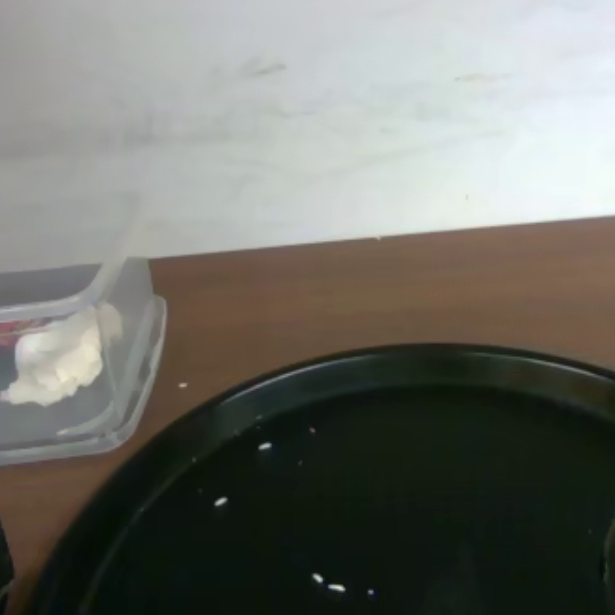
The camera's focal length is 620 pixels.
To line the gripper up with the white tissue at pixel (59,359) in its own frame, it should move 17 cm to the left and 13 cm down.
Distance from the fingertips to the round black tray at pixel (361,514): 22 cm.
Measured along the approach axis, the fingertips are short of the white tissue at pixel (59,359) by 29 cm.
